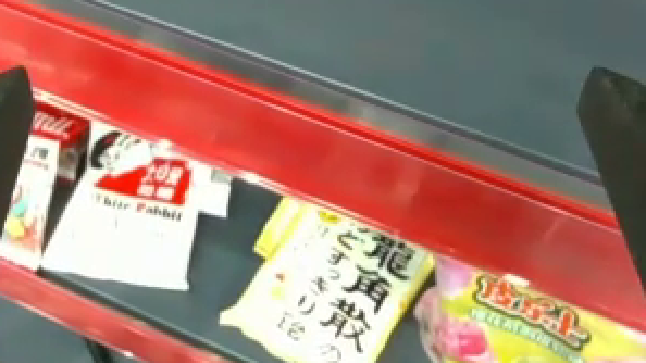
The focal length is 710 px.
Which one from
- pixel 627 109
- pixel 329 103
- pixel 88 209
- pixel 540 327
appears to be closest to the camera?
pixel 627 109

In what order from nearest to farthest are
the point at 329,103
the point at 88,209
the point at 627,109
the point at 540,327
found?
1. the point at 627,109
2. the point at 329,103
3. the point at 540,327
4. the point at 88,209

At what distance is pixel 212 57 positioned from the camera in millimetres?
260

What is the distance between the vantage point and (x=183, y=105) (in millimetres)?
269

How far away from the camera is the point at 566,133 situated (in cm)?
25.3

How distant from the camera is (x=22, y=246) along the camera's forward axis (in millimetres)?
650

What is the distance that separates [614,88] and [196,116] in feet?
0.58

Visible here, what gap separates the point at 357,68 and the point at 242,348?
42.2 centimetres

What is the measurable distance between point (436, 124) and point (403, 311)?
411 mm

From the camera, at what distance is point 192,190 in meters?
0.65

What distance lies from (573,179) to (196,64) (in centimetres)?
13.6

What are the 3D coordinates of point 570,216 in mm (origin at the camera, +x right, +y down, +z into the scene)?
(81, 11, 249)

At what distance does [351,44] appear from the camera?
0.27m

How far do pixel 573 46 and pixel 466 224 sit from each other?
8.1 cm

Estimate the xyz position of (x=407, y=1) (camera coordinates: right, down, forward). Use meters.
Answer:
(0.033, -0.072, 0.282)

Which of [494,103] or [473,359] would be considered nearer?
[494,103]

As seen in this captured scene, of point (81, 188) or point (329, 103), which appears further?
point (81, 188)

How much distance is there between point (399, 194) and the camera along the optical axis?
10.32 inches

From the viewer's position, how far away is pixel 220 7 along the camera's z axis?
0.888ft

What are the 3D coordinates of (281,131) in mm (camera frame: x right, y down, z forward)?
(-16, -19, 263)

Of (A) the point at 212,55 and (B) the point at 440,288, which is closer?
(A) the point at 212,55

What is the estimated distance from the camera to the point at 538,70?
0.879ft

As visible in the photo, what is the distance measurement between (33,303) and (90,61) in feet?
1.53
